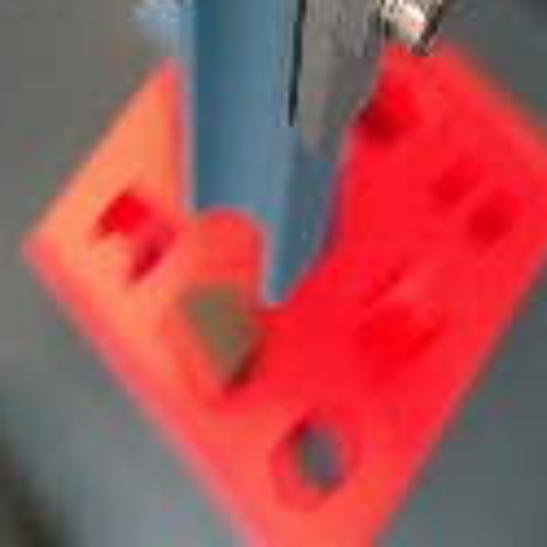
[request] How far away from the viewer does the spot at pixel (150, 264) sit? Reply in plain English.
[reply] From where the picture was taken, the spot at pixel (150, 264) is about 0.418 m away.
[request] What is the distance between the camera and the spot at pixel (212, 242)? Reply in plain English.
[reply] The spot at pixel (212, 242) sits 0.402 m from the camera.
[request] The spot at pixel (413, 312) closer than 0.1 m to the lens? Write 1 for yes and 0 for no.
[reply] 0
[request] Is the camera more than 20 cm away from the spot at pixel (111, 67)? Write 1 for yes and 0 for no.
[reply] 1
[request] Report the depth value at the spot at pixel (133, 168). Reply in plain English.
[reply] The distance from the camera to the spot at pixel (133, 168) is 0.413 m.
